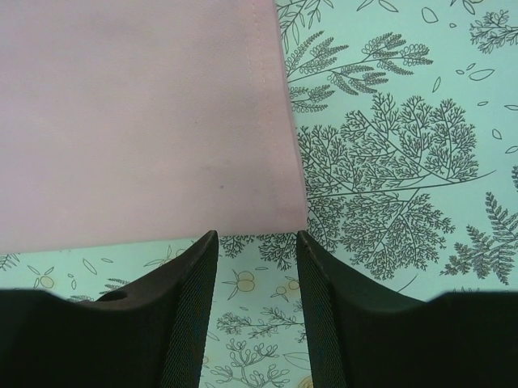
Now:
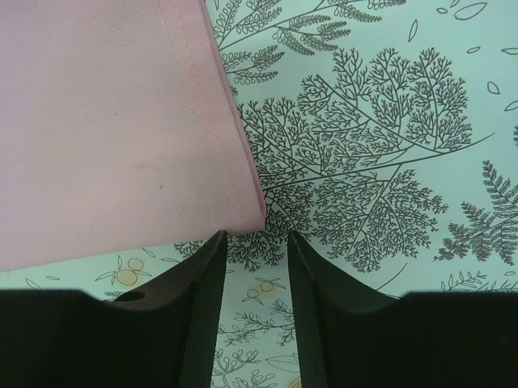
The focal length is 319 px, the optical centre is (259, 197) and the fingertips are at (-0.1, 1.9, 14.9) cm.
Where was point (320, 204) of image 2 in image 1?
[348, 215]
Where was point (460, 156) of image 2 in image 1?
[467, 186]
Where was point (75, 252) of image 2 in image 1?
[132, 238]
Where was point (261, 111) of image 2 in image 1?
[310, 134]
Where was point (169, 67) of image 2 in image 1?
[246, 91]
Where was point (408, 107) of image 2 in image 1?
[428, 143]
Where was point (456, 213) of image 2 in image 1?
[461, 234]
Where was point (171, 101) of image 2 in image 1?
[242, 117]
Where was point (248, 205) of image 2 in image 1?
[293, 208]
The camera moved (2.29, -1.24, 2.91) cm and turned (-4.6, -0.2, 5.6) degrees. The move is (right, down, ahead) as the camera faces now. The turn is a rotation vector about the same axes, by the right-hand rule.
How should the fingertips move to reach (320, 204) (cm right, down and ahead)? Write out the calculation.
In image 1: (348, 215)
Lens distortion: small
With the camera's turn undone = (348, 215) rotated by (4.6, 0.2, -5.6) degrees = (349, 181)
Parallax in x = 349 - 320 = 29 px
Pixels from centre = 349 - 259 = 90 px
Depth = (focal length · move right - pixels from centre · move ahead) / parallax = (319 · 2.29 - 90 · 2.91) / 29 = (730.51 - 261.9) / 29 = 468.61 / 29 = 16.2 cm
Right of the camera = (x - centre x) · depth / focal length = (320 - 259) · 16.2 / 319 = 3.1 cm
Down from the camera = (y - centre y) · depth / focal length = (204 - 197) · 16.2 / 319 = 0.4 cm
From the fingertips = (right, down, depth) - fingertips = (3.1, 0.4, 16.2) - (-0.1, 1.9, 14.9) = (3.2, -1.5, 1.3) cm
Would closing now pinch that exact spot? no
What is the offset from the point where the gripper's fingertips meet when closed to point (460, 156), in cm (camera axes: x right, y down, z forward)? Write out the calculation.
In image 1: (467, 186)
Lens distortion: small
With the camera's turn undone = (467, 186) rotated by (4.6, 0.2, -5.6) degrees = (467, 140)
Parallax in y = 140 - 156 = -16 px
Pixels from centre = 140 - 197 = -57 px
Depth = (focal length · move down - pixels from centre · move ahead) / parallax = (319 · (-1.24) - (-57) · 2.91) / (-16) = (-395.56 - (-165.87)) / (-16) = -229.69 / (-16) = 14.4 cm
Right of the camera = (x - centre x) · depth / focal length = (460 - 259) · 14.4 / 319 = 9.1 cm
Down from the camera = (y - centre y) · depth / focal length = (156 - 197) · 14.4 / 319 = -1.9 cm
From the fingertips = (right, down, depth) - fingertips = (9.1, -1.9, 14.4) - (-0.1, 1.9, 14.9) = (9.2, -3.8, -0.5) cm
Would closing now pinch that exact spot? no
